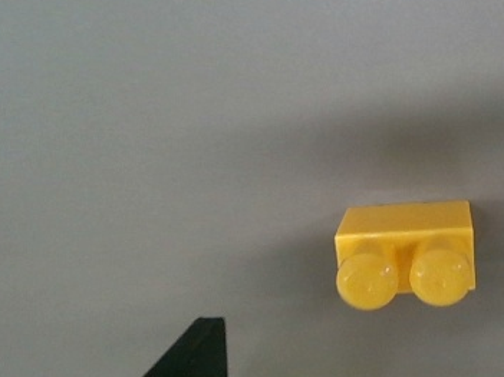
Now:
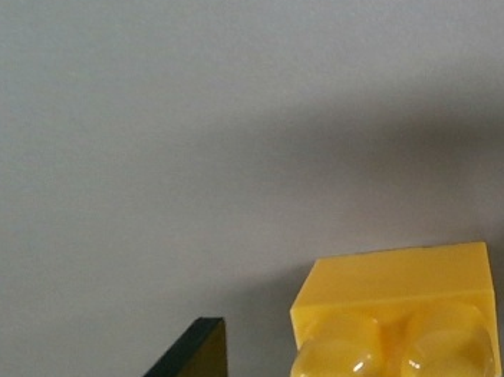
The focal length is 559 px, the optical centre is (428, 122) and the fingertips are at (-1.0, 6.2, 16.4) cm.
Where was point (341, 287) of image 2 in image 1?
[366, 224]
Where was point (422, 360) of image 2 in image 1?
[423, 270]
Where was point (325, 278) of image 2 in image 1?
[355, 219]
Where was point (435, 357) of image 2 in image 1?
[432, 268]
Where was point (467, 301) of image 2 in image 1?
[454, 236]
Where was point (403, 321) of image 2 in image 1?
[411, 246]
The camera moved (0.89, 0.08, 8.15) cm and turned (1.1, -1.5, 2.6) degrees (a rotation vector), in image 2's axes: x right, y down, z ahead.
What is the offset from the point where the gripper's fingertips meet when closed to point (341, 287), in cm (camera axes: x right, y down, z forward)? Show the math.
Match in image 1: (366, 224)
Lens distortion: small
With the camera's turn undone = (366, 224) rotated by (-1.1, 1.5, -2.6) degrees = (386, 237)
Shift in y = 237 - 287 = -50 px
Pixels from centre = 237 - 122 = 115 px
Depth = (focal length * move down - pixels from centre * move ahead) / shift = (559 * 0.08 - 115 * 8.15) / (-50) = (44.72 - 937.25) / (-50) = -892.53 / (-50) = 17.9 cm
Right of the camera = (x - centre x) * depth / focal length = (341 - 428) * 17.9 / 559 = -2.8 cm
Down from the camera = (y - centre y) * depth / focal length = (287 - 122) * 17.9 / 559 = 5.3 cm
Offset = (right, down, depth) - fingertips = (-2.8, 5.3, 17.9) - (-1.0, 6.2, 16.4) = (-1.8, -0.9, 1.5) cm
Is that point where the fingertips would close? maybe
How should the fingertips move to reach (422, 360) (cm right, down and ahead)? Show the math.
Match in image 1: (423, 270)
Lens distortion: small
With the camera's turn undone = (423, 270) rotated by (-1.1, 1.5, -2.6) degrees = (445, 281)
Shift in y = 281 - 360 = -79 px
Pixels from centre = 281 - 122 = 159 px
Depth = (focal length * move down - pixels from centre * move ahead) / shift = (559 * 0.08 - 159 * 8.15) / (-79) = (44.72 - 1295.85) / (-79) = -1251.13 / (-79) = 15.8 cm
Right of the camera = (x - centre x) * depth / focal length = (422 - 428) * 15.8 / 559 = -0.2 cm
Down from the camera = (y - centre y) * depth / focal length = (360 - 122) * 15.8 / 559 = 6.7 cm
Offset = (right, down, depth) - fingertips = (-0.2, 6.7, 15.8) - (-1.0, 6.2, 16.4) = (0.8, 0.5, -0.6) cm
Is that point where the fingertips would close? yes
